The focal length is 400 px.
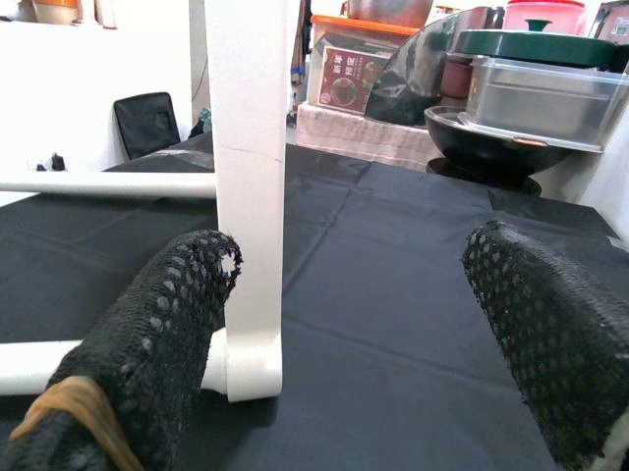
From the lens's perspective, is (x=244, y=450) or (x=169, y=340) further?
(x=244, y=450)

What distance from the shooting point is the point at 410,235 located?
21.75 inches

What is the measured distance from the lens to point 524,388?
0.08 meters

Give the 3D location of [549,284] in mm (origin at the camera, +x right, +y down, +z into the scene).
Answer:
(42, 10, 71)

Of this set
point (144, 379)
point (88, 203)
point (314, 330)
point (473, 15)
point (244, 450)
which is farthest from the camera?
point (473, 15)

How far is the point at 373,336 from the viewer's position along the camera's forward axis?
364 mm

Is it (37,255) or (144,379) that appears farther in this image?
(37,255)

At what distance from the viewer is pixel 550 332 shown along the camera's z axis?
2.71 inches

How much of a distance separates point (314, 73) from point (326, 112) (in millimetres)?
136

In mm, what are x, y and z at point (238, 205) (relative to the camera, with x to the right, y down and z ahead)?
(-38, -13, 197)

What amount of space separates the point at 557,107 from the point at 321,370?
0.78 metres

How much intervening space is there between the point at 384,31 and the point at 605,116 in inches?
25.18

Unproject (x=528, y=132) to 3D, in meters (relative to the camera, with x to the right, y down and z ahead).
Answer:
(0.449, -0.207, 0.836)

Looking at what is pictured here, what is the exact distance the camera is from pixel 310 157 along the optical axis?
32.28 inches

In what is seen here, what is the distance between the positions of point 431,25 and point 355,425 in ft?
3.86

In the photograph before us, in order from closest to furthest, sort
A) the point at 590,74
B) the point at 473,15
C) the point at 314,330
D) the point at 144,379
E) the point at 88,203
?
the point at 144,379 → the point at 314,330 → the point at 88,203 → the point at 590,74 → the point at 473,15

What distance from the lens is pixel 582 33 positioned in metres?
1.09

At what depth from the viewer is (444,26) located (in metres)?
1.15

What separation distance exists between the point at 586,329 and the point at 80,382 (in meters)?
0.08

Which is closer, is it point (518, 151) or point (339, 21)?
point (518, 151)

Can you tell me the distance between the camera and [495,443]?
0.917 feet

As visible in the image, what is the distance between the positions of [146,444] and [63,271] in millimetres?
400

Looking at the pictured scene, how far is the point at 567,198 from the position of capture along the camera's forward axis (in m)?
0.90
